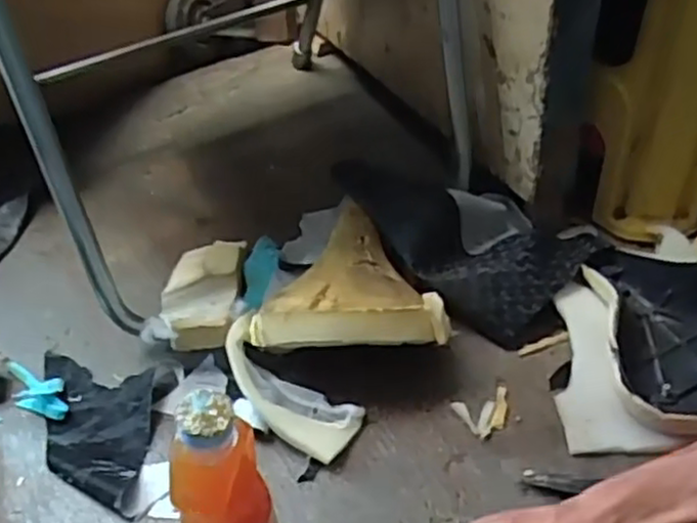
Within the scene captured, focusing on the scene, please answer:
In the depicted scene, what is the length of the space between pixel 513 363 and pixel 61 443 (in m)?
0.440

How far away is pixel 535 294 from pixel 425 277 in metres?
0.107

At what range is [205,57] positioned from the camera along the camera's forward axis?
1.160 metres

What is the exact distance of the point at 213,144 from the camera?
1001mm

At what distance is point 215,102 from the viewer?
1.082 meters

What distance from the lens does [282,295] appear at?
707 mm

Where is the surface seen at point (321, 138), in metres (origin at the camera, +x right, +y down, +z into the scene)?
(-0.036, -0.161, 0.977)

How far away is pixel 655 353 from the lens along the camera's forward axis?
697mm

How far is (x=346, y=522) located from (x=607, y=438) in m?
0.238

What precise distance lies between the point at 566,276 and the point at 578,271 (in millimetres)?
13

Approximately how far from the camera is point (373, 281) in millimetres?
705

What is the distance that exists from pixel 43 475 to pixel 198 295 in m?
0.223

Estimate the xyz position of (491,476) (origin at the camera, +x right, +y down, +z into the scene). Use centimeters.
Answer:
(12.2, 18.5, 64.8)

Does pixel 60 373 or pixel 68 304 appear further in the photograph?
pixel 68 304

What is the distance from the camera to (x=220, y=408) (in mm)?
422

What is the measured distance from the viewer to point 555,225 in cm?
83.7

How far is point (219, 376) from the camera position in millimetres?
724

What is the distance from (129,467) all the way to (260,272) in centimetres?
24.8

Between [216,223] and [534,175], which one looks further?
[216,223]

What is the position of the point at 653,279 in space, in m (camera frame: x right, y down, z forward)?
(0.291, 0.018, 0.738)

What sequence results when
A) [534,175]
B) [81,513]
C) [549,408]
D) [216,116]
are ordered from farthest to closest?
[216,116] > [534,175] > [549,408] > [81,513]

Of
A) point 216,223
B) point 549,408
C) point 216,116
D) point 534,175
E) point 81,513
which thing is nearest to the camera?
point 81,513

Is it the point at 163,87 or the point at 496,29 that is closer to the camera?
the point at 496,29
